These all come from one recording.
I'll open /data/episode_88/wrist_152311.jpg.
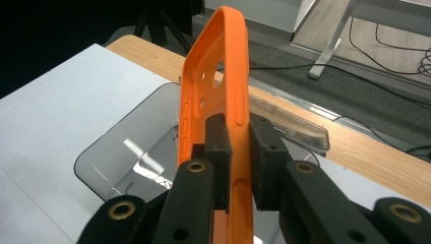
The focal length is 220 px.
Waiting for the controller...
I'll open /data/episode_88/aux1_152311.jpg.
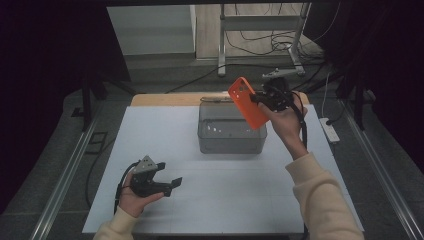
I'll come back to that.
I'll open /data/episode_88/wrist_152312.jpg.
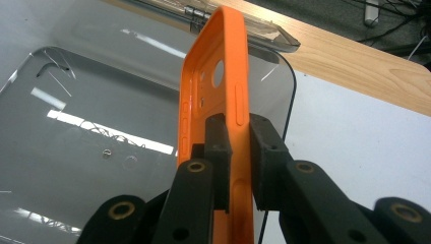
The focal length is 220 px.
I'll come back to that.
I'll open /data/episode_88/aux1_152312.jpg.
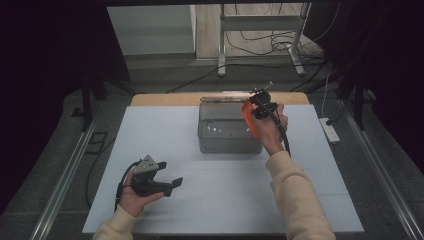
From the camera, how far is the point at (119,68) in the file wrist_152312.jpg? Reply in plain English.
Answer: 0.221 meters from the camera.
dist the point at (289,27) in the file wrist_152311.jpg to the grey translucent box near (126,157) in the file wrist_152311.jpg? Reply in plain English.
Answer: 1.691 meters or so.
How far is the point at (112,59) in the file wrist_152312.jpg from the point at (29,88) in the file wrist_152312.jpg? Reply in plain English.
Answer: Approximately 0.078 meters.
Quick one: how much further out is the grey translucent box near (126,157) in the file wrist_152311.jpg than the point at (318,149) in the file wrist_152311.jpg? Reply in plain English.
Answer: Depth difference is 0.059 meters.
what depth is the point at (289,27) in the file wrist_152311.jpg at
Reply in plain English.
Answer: That's 1.658 meters.
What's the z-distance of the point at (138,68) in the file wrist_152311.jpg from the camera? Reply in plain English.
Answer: Estimated at 0.489 meters.
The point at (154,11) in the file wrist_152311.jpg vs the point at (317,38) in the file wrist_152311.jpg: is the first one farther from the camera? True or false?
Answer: False.
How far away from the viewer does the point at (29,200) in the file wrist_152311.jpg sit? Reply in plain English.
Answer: That's 0.315 meters.
